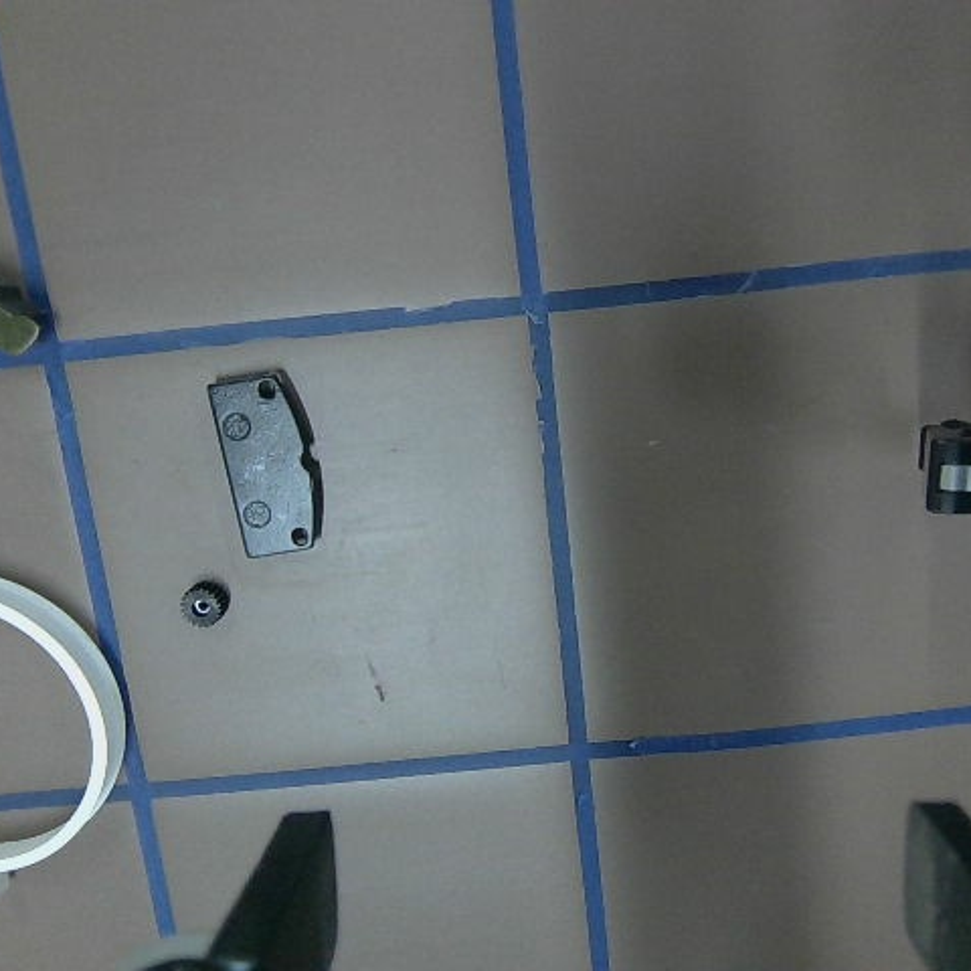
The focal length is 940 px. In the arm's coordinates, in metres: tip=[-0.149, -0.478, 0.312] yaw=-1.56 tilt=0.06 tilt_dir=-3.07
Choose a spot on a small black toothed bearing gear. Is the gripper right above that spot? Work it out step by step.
Small black toothed bearing gear: at (205, 601)
Where the gripper would land: (567, 496)
Gap right in the image ≈ -0.186 m
Gap up in the image ≈ -0.049 m
Image right, in the arm's axes = (cos(yaw), sin(yaw)) = (cos(-1.56), sin(-1.56)) = (0.011, -1.000)
Image up, in the arm's axes = (-sin(yaw), cos(yaw)) = (1.000, 0.011)
Move = gap right × image right + gap up × image up = -0.186 × (0.011, -1.000) + (-0.049) × (1.000, 0.011) = (-0.051, 0.185) m
Target = tip + move = (-0.149, -0.478) + (-0.051, 0.185) = (-0.200, -0.293) m
Distance to move = √((-0.051)² + 0.185²) = 0.192 m
Lined up (within 0.02 m)? 0.192 ≥ 0.02, so no
